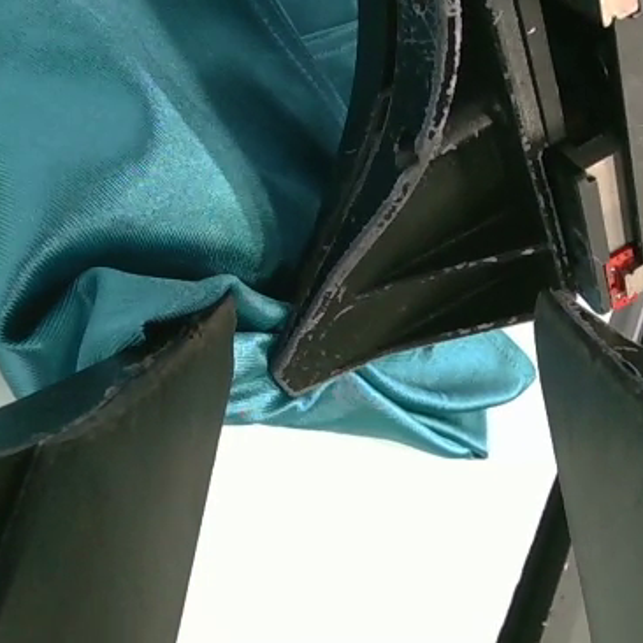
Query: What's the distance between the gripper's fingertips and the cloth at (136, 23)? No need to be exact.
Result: 9cm.
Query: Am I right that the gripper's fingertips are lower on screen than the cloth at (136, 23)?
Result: Yes.
